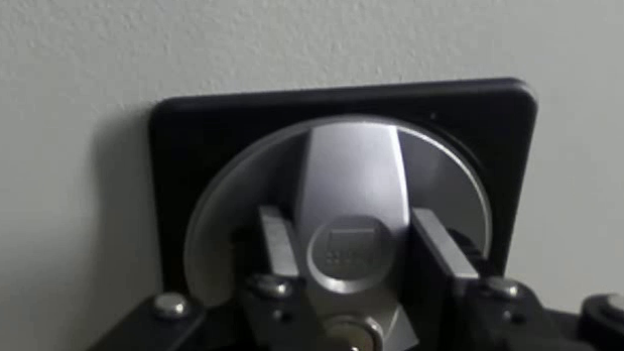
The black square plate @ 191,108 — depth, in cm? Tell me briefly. Along the camera's viewing axis, the black square plate @ 191,108 is 16.0 cm out.
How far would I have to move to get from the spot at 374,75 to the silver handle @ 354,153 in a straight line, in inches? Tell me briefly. The real-world distance between the spot at 374,75 and the silver handle @ 354,153 is approximately 0.9 in.
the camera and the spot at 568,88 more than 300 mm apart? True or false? False.
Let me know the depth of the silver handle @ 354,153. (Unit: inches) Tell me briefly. Relative to the camera, the silver handle @ 354,153 sits at a depth of 6.4 in.
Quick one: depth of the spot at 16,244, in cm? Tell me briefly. In this image, the depth of the spot at 16,244 is roughly 17.3 cm.
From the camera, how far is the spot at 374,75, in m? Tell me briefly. The z-distance from the camera to the spot at 374,75 is 0.174 m.
